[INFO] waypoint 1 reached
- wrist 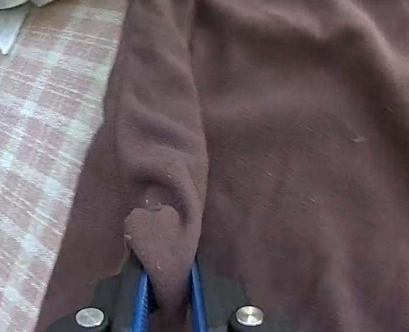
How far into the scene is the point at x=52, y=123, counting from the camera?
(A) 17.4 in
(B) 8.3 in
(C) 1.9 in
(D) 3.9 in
(B) 8.3 in
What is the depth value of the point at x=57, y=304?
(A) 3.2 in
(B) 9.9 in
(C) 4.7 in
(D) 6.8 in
(D) 6.8 in
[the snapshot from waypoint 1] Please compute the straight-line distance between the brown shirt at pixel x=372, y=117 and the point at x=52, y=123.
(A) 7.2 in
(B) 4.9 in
(A) 7.2 in
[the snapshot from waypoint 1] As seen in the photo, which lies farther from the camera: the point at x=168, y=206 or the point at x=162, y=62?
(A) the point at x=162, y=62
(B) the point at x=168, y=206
(A) the point at x=162, y=62
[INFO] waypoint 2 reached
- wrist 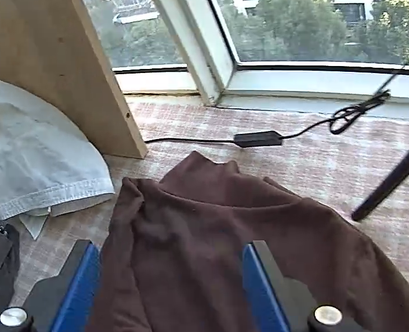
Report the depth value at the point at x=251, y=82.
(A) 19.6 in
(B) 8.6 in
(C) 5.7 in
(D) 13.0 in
(A) 19.6 in
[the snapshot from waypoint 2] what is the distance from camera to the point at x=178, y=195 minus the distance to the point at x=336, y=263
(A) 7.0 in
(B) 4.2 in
(B) 4.2 in
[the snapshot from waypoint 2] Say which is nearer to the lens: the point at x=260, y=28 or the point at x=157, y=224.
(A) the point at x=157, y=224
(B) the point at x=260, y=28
(A) the point at x=157, y=224
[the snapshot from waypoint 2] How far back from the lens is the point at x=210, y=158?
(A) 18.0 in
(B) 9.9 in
(A) 18.0 in
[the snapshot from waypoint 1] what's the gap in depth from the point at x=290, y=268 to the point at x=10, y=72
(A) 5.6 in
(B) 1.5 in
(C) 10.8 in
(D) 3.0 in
(D) 3.0 in
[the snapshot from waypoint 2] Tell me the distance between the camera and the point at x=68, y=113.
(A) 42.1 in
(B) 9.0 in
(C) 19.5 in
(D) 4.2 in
(C) 19.5 in
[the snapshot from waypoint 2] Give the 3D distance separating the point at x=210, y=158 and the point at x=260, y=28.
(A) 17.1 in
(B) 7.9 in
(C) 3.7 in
(B) 7.9 in
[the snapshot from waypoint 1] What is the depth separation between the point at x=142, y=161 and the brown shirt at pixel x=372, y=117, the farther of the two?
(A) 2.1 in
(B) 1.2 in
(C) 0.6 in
(B) 1.2 in
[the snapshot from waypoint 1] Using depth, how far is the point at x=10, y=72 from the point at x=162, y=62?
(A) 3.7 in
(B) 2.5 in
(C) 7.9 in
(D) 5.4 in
(D) 5.4 in
